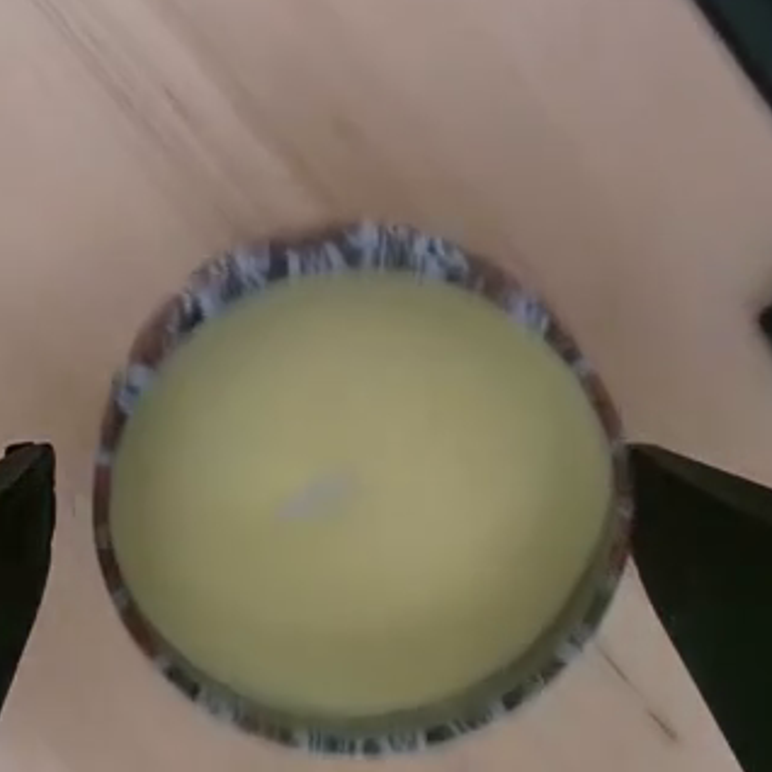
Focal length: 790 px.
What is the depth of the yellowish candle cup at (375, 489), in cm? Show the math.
Real span ~ 6.0 cm
Opposite edges: (93, 489), (629, 489)
Span in the image = 629 - 93 = 536 px
Depth = focal length * real span / span in the image = 790 * 6.0 / 536 = 8.8 cm
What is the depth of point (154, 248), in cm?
11.6
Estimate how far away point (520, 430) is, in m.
0.088
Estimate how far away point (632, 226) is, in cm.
11.5
